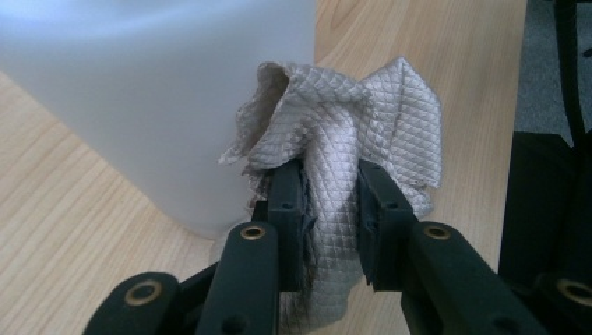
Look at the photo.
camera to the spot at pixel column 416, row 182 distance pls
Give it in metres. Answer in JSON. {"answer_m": 0.102}
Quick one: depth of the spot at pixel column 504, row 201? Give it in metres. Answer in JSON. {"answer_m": 0.164}
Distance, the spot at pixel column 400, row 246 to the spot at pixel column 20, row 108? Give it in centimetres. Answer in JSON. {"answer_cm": 24.1}
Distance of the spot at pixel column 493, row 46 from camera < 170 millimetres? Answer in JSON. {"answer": false}
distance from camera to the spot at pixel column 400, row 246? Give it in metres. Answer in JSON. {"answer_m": 0.074}
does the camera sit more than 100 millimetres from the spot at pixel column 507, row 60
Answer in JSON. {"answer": true}
